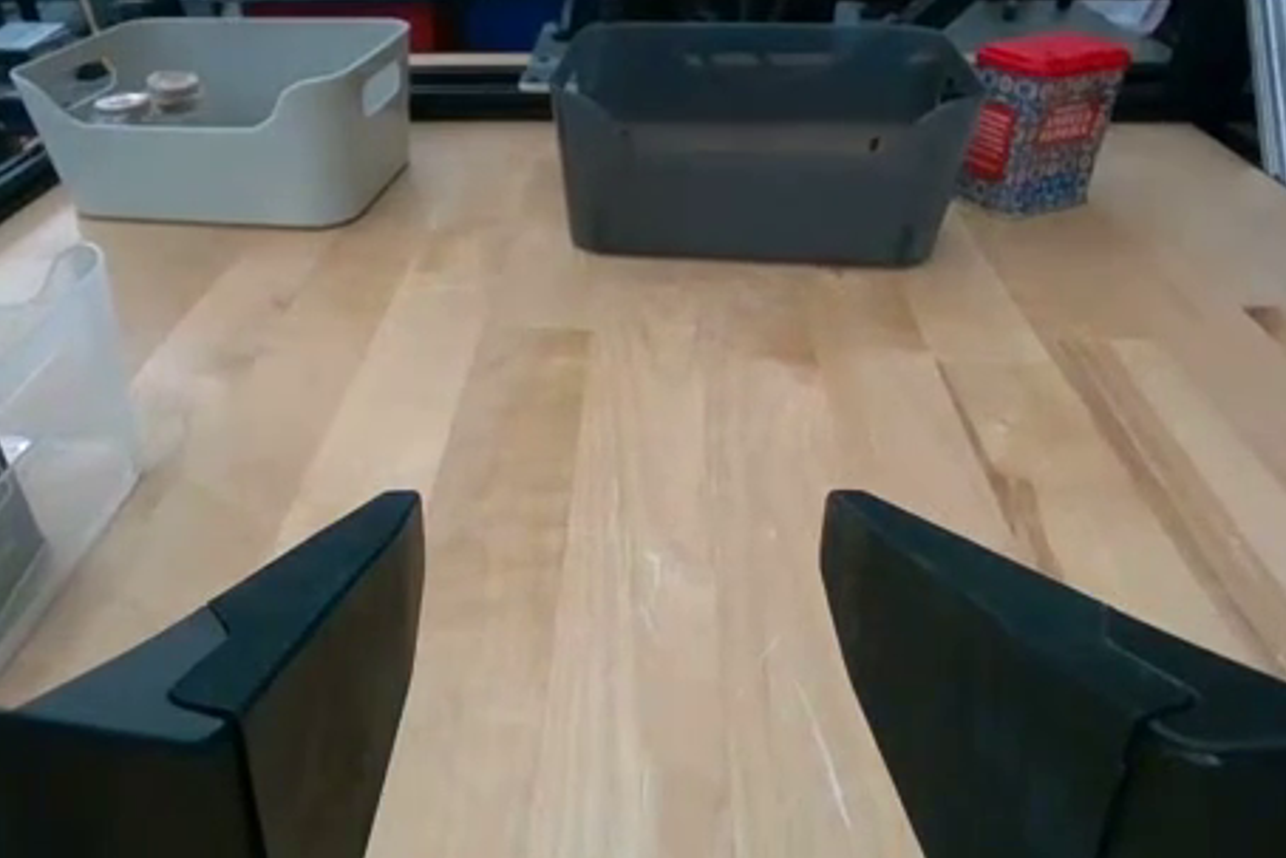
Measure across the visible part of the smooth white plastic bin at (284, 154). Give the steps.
Physical size ≈ 19.9 cm
Edge pixels: (35, 123), (406, 123)
Size in the image = 406 − 35 = 371 px
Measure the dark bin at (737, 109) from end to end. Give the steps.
Physical size ≈ 18.0 cm
Edge pixels: (558, 140), (963, 147)
Size in the image = √((963 − 558)² + (147 − 140)²) = 405 px
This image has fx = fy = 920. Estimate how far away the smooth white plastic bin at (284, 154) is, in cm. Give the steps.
Depth = focal length × physical size / size in the image = 920 × 19.9 / 371 = 49.3 cm
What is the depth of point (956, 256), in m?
0.447
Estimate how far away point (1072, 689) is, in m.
0.063
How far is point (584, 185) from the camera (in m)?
0.437
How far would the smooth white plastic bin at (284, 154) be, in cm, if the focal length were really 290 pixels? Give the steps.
Depth = focal length × physical size / size in the image = 290 × 19.9 / 371 = 15.6 cm
